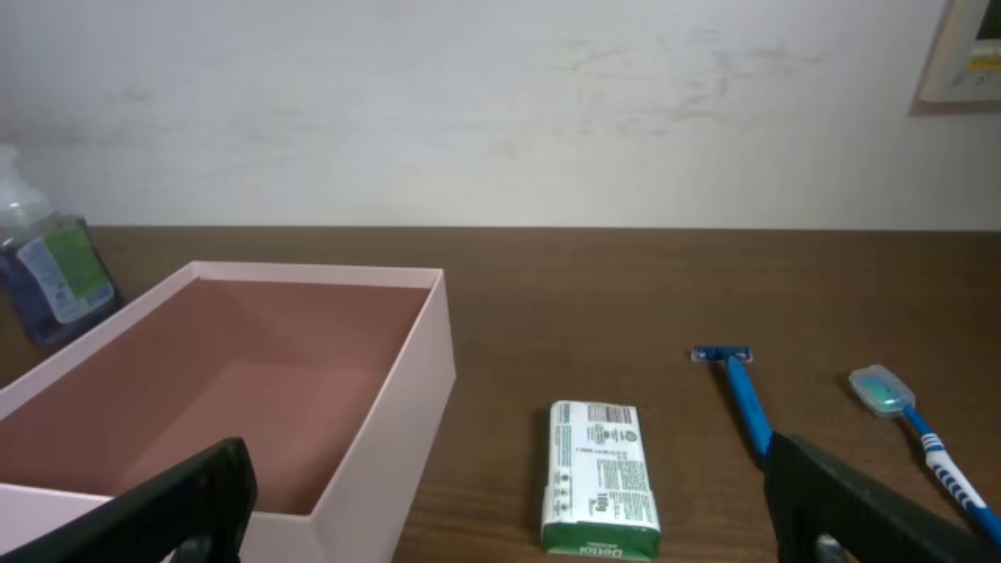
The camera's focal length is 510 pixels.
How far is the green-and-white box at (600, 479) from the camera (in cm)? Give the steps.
Actual span ≈ 5.2 cm
Opposite edges: (548, 475), (650, 483)
Apparent span = √((650 - 548)² + (483 - 475)²) = 102 px
Distance = focal length × actual span / apparent span = 510 × 5.2 / 102 = 26.0 cm
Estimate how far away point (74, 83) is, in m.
0.616
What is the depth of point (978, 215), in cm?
55.8
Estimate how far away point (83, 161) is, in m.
0.669
